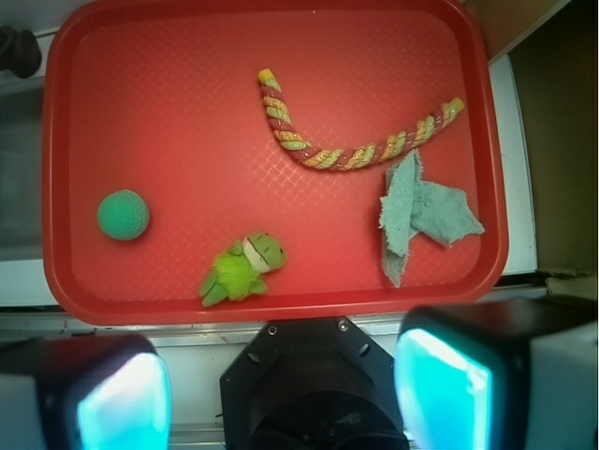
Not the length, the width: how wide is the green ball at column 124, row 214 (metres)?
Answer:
About 0.039 m.
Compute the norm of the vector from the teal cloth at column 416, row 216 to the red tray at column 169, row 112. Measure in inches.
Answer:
About 9.3 in.
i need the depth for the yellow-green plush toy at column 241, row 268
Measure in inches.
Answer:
About 9.4 in from the camera.
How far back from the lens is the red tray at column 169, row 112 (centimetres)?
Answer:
The red tray at column 169, row 112 sits about 27.3 cm away.
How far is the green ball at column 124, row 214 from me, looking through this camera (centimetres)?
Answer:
Estimated at 23.9 cm.
